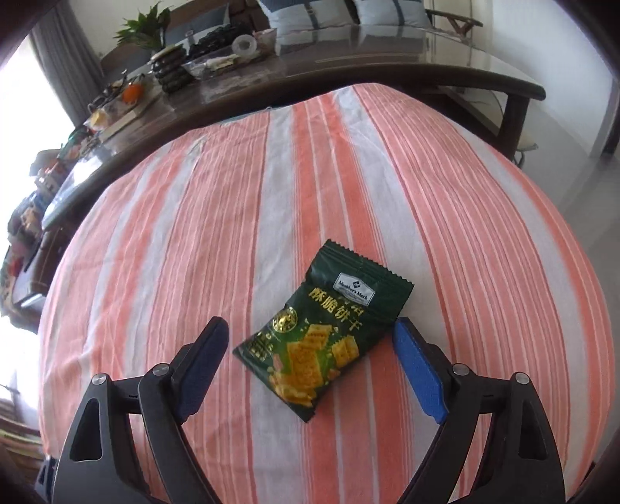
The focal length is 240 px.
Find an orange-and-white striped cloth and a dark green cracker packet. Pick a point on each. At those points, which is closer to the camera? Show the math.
Orange-and-white striped cloth: at (218, 225), depth ≈ 17.6 cm
Dark green cracker packet: at (349, 300), depth ≈ 11.6 cm
Depths: 11.6 < 17.6
Closer to the camera: dark green cracker packet
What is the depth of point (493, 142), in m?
0.438
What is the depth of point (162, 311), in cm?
14.6
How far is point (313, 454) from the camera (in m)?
0.089
